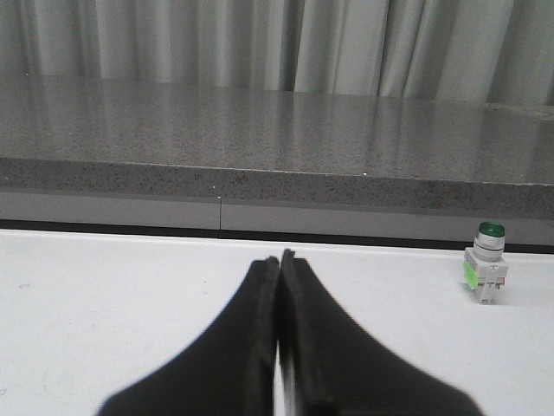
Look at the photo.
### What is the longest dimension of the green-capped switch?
about 8.5 centimeters

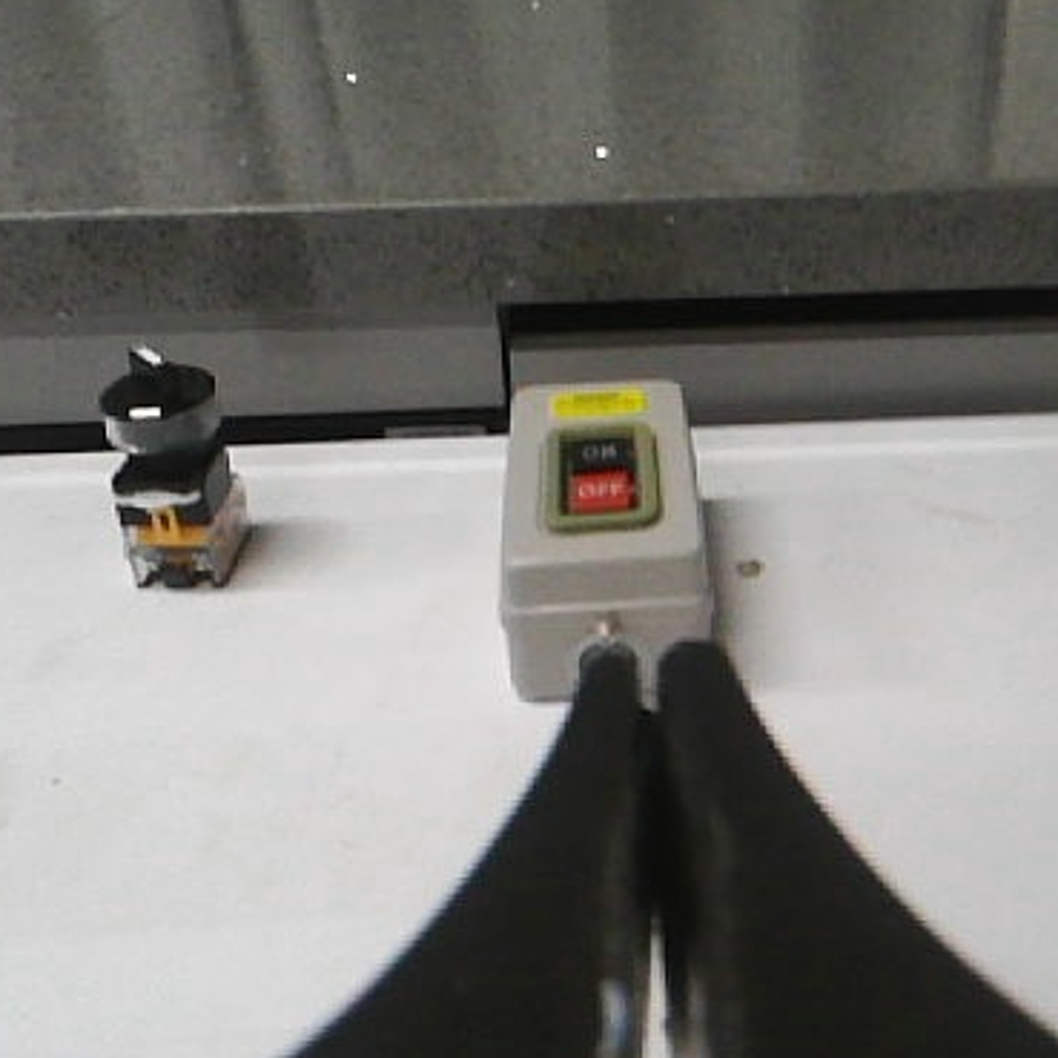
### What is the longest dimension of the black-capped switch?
about 7.5 centimeters

